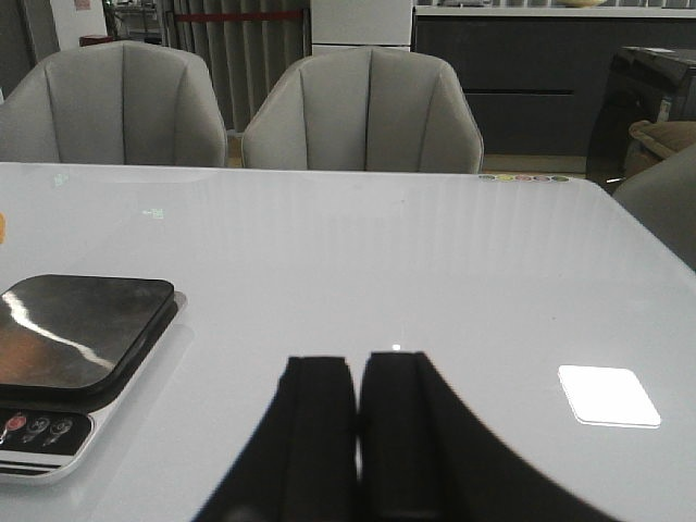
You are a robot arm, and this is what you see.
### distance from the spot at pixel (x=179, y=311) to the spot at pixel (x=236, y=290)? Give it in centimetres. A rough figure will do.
That's roughly 8 centimetres.

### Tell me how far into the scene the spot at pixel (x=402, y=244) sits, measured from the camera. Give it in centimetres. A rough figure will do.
I'd say 63 centimetres.

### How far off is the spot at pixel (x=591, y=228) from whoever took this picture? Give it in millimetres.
About 671 millimetres.

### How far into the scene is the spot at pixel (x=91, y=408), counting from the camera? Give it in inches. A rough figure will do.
It's roughly 13 inches from the lens.

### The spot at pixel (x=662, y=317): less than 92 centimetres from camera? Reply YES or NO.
YES

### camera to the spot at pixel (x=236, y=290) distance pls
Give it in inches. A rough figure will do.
The camera is 21 inches from the spot at pixel (x=236, y=290).

